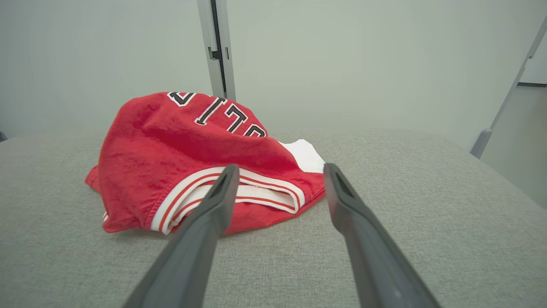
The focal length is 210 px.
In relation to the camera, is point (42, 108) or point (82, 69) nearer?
point (82, 69)

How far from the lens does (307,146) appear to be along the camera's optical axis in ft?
1.22

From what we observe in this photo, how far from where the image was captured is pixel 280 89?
721 millimetres

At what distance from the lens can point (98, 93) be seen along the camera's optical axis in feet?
2.47

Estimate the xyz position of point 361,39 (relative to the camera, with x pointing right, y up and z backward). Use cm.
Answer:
(26.7, 34.2, -63.3)

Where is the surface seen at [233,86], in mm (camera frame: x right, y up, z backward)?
(-136, 227, -724)

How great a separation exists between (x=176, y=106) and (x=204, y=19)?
546mm

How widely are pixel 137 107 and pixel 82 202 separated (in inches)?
6.73

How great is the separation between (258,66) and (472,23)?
2.132 ft

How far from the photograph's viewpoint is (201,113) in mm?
231

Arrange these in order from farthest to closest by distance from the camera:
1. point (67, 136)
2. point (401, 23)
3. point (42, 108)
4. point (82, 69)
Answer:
point (42, 108)
point (82, 69)
point (401, 23)
point (67, 136)

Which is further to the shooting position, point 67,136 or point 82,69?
point 82,69

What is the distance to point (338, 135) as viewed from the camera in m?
0.43

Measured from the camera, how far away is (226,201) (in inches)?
3.44

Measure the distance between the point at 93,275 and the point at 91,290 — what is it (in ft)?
0.05

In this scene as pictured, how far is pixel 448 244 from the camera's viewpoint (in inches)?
8.64

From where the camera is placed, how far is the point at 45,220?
24.2 cm

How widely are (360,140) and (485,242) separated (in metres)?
0.23

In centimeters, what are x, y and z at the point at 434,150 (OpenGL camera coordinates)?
(30.1, 0.3, -39.1)

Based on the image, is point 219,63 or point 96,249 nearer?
point 96,249

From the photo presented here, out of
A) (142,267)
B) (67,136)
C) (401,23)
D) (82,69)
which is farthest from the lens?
(82,69)

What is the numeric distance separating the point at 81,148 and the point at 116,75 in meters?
0.45

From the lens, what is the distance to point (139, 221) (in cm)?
21.1
